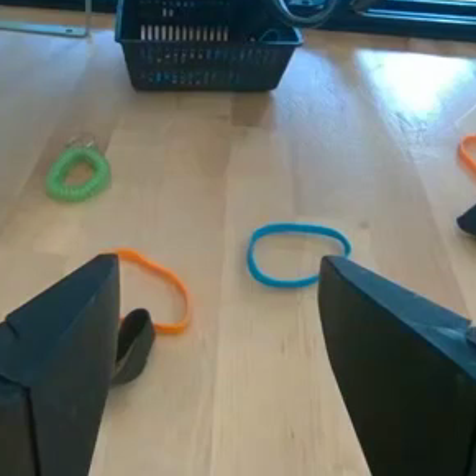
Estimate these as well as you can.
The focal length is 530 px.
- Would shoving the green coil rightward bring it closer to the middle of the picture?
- Yes.
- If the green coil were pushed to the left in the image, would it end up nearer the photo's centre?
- No.
